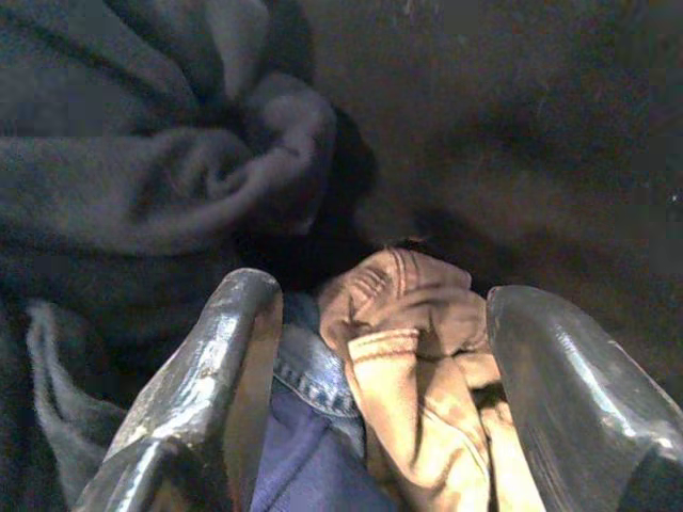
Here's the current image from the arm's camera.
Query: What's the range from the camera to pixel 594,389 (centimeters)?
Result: Around 6 centimeters.
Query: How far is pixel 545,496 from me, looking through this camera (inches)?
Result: Approximately 3 inches.
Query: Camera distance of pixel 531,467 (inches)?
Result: I'd say 3 inches.
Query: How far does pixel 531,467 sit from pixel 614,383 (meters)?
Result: It comes to 0.03 meters.
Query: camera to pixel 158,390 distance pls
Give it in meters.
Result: Looks like 0.06 meters.
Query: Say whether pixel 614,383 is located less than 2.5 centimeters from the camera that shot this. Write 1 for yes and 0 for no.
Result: 0
